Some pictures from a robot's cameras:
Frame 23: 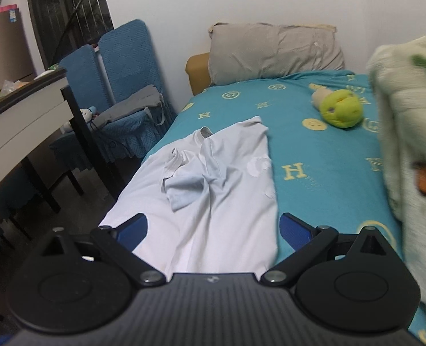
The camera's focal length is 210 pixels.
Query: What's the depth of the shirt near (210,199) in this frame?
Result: About 364 mm.
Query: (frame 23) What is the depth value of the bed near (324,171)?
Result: About 373 mm.
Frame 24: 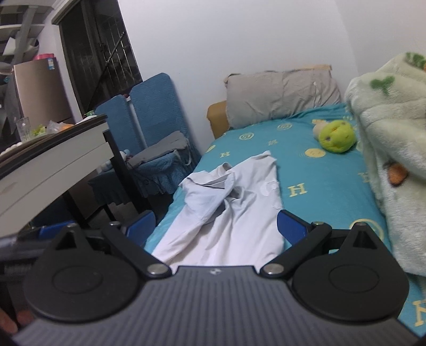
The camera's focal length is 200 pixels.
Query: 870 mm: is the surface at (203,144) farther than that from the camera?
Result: Yes.
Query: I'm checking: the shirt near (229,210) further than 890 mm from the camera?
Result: No.
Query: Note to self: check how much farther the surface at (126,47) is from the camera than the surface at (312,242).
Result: About 1244 mm.
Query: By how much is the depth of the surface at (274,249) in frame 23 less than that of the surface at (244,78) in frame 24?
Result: 848 mm.
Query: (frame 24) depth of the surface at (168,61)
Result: About 1253 mm.
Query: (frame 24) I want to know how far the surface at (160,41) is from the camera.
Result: About 1195 mm.
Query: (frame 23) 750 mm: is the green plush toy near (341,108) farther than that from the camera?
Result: No.
